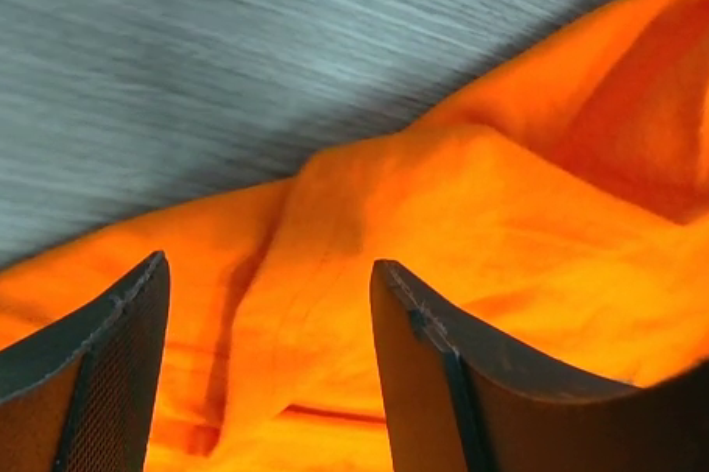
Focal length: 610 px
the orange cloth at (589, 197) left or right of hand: right
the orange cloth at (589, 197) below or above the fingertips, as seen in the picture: above
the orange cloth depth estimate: 16.4 cm
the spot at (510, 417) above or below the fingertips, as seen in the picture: below
